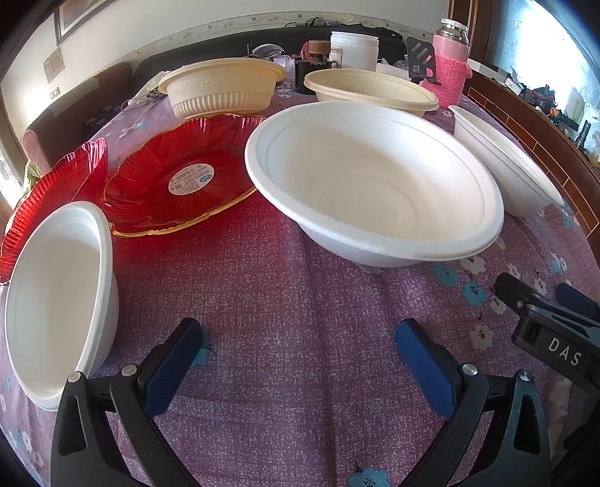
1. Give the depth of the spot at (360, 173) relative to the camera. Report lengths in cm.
17.1
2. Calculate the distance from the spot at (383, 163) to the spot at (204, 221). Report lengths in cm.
14.7
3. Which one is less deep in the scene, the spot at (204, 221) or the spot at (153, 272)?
spot at (153, 272)
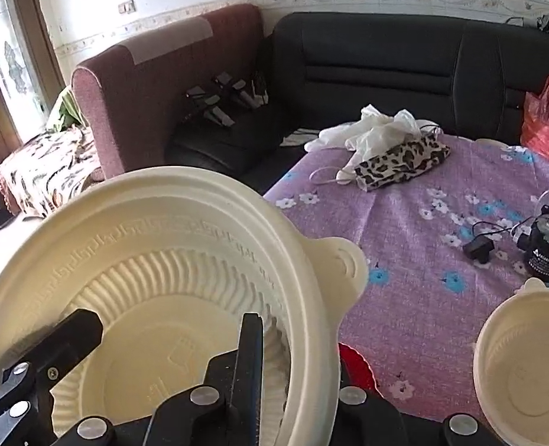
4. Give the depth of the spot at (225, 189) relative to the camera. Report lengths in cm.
12.2
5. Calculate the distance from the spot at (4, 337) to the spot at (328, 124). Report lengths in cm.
146.8
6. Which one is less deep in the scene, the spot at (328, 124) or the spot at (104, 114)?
spot at (104, 114)
